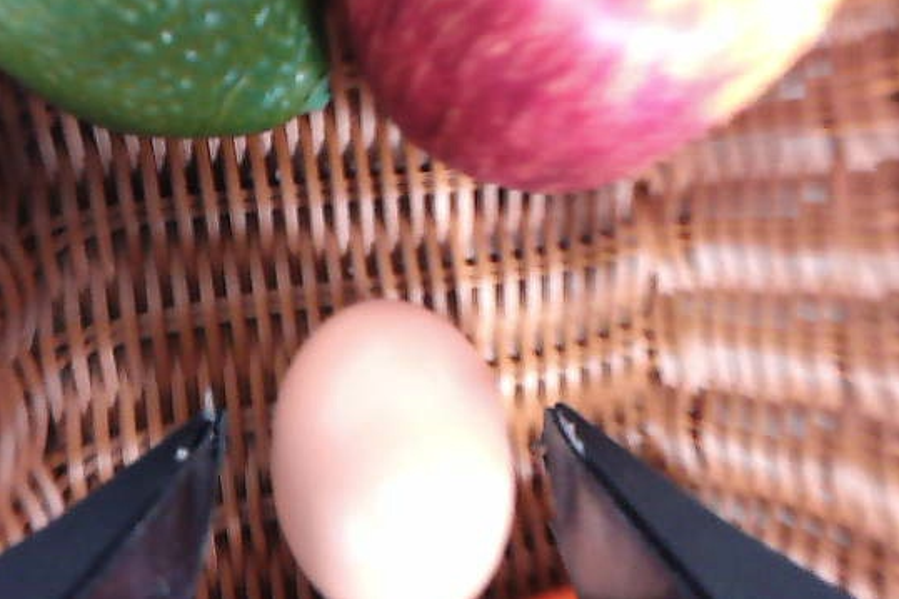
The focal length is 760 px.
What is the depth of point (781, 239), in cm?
14.3
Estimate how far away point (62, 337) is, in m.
0.149
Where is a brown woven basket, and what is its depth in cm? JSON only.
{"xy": [54, 281], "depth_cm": 14.7}
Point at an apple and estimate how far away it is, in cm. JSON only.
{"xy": [564, 10], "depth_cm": 8.9}
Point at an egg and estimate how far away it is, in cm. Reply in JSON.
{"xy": [391, 449], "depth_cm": 12.0}
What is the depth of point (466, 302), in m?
0.162
